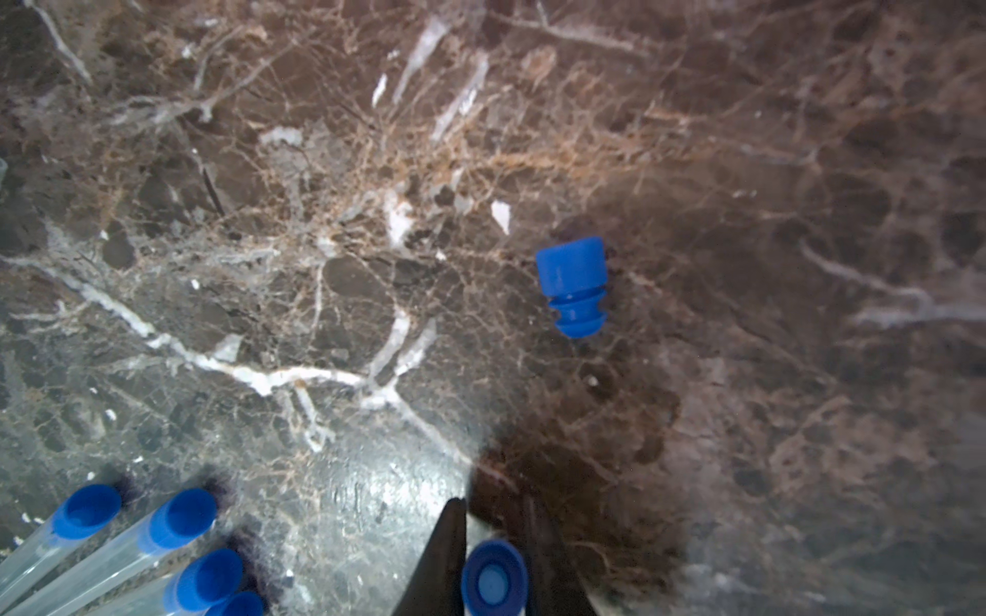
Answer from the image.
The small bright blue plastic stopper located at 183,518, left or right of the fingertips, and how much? Left by 4.0 inches
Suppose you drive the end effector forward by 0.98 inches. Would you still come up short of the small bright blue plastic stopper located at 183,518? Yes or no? No
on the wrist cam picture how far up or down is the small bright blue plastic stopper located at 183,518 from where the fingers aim Down by 0.8 inches
